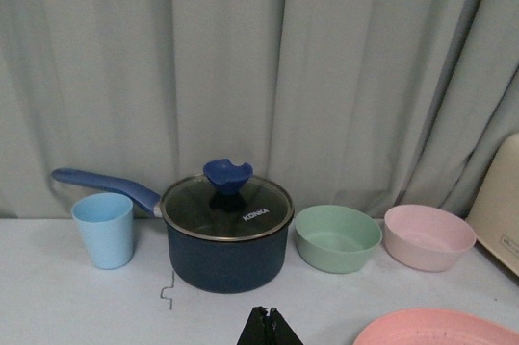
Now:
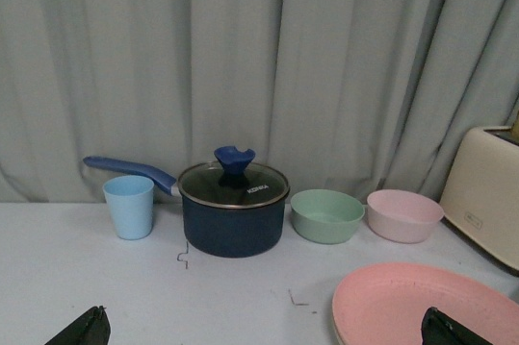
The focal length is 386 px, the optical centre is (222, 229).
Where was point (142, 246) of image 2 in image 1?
[121, 278]
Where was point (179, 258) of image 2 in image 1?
[163, 295]
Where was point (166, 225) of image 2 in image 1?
[149, 248]
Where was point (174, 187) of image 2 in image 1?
[158, 208]
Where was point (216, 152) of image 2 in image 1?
[205, 168]
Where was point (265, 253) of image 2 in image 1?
[264, 286]
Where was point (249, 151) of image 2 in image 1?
[246, 166]
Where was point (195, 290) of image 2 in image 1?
[180, 341]
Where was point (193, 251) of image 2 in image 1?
[179, 284]
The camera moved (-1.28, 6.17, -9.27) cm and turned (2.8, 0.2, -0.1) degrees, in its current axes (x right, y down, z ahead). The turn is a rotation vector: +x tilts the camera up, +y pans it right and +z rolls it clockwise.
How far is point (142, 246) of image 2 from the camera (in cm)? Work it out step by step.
Same point in image 1: (121, 278)
Lens distortion: small
Without the rotation = (121, 278) rotated by (-2.8, -0.2, 0.1) degrees = (119, 297)
Parallax in y = 297 − 246 = 51 px
Pixels from centre = 297 − 229 = 68 px
Depth = (focal length × move down − pixels from centre × move ahead) / parallax = (386 × 6.17 − 68 × (-9.27)) / 51 = (2381.62 − (-630.36)) / 51 = 3011.98 / 51 = 59.1 cm
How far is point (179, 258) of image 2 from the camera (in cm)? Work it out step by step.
Same point in image 1: (163, 295)
Lens distortion: small
Without the rotation = (163, 295) rotated by (-2.8, -0.2, 0.1) degrees = (161, 315)
Parallax in y = 315 − 258 = 57 px
Pixels from centre = 315 − 229 = 86 px
Depth = (focal length × move down − pixels from centre × move ahead) / parallax = (386 × 6.17 − 86 × (-9.27)) / 57 = (2381.62 − (-797.22)) / 57 = 3178.84 / 57 = 55.8 cm
